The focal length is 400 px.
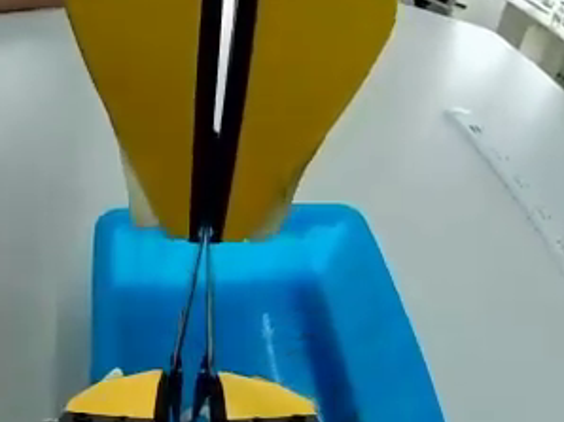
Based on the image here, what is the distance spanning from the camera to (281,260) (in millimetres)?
200

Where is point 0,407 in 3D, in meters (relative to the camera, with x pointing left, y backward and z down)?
(0.116, -0.127, 0.090)

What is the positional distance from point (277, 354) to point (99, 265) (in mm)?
95

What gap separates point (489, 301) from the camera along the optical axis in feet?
0.809

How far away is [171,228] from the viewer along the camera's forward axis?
66 mm

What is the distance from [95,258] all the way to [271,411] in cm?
9.3

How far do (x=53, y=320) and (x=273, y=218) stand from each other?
15.2 centimetres

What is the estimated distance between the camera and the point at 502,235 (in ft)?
0.982

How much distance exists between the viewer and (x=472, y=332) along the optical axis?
22.6 centimetres

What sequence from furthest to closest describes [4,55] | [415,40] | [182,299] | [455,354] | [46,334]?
[415,40] → [4,55] → [455,354] → [182,299] → [46,334]

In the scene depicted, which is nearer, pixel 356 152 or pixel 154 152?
pixel 154 152

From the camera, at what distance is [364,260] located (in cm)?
18.1

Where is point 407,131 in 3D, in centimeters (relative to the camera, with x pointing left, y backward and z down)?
(-12.4, -37.1, -7.4)

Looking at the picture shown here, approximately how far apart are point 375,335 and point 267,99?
13.9 cm

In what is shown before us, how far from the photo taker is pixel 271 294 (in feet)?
0.677

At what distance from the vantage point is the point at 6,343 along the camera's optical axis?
0.147 meters

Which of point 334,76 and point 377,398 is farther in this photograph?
point 377,398

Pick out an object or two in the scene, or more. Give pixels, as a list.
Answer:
- tweezers (209, 296)
